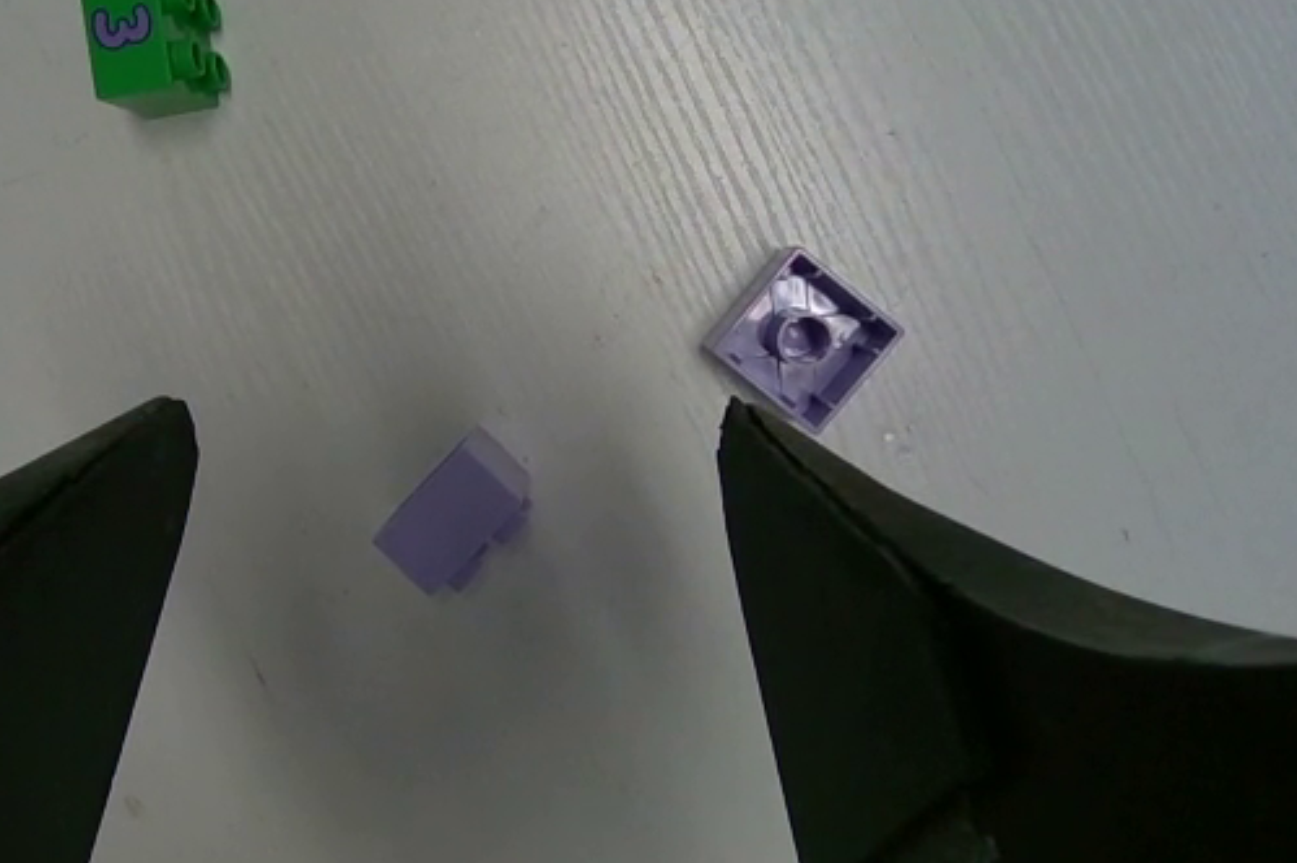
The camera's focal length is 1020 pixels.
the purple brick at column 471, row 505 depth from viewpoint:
0.236 m.
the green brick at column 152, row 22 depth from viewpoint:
0.237 m.
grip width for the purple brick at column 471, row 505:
0.022 m.
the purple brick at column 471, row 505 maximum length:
0.037 m.
